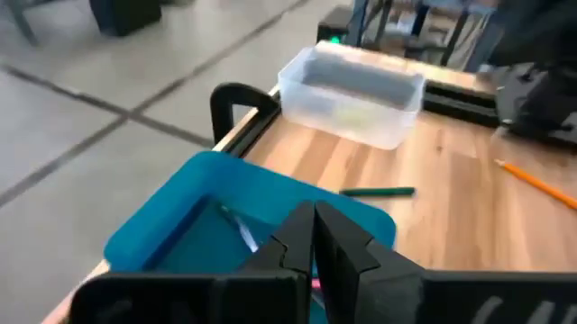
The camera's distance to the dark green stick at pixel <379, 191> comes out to 33.1cm.
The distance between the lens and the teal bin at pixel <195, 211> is 27.9cm.
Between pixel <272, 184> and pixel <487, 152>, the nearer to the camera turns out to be pixel <272, 184>.
